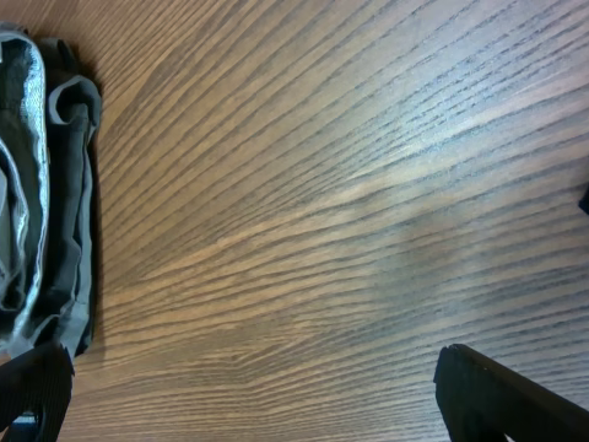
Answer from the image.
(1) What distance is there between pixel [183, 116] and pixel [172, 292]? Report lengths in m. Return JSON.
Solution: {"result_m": 0.12}
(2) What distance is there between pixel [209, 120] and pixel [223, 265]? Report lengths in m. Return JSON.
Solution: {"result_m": 0.09}
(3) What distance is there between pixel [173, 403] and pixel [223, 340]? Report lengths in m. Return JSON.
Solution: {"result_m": 0.08}
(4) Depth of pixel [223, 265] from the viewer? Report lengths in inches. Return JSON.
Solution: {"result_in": 10}
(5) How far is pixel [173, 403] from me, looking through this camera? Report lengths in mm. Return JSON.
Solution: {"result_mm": 296}
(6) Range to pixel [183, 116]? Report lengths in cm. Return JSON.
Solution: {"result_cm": 25}
